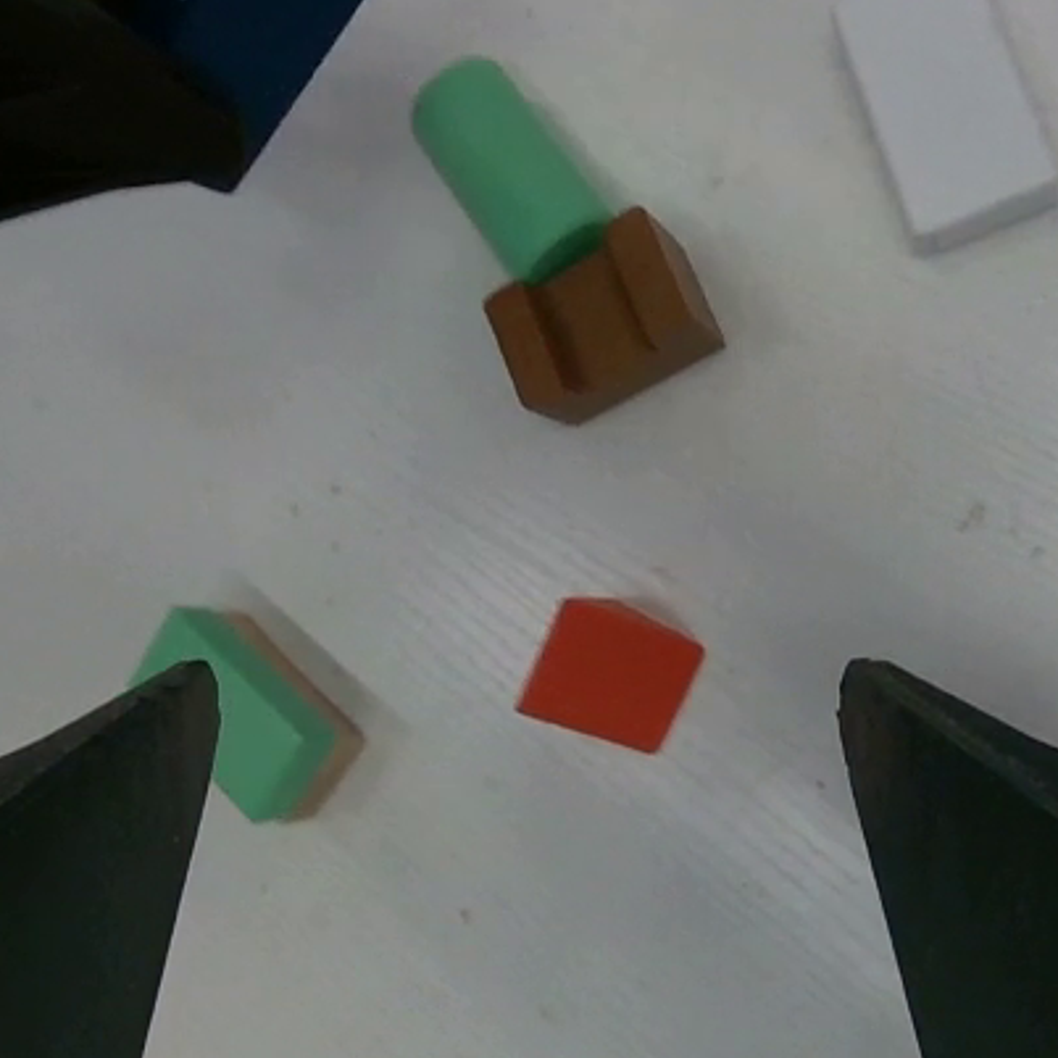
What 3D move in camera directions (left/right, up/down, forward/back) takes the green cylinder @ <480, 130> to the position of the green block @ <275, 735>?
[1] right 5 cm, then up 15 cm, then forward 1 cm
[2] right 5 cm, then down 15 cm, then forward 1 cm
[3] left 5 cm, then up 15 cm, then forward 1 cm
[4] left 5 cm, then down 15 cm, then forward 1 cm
[4]
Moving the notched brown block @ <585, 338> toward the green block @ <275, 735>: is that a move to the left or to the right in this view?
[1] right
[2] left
[2]
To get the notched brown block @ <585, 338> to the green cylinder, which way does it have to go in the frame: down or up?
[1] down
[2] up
[2]
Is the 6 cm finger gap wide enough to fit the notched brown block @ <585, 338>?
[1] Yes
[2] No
[1]
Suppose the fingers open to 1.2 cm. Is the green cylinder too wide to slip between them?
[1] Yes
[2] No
[1]
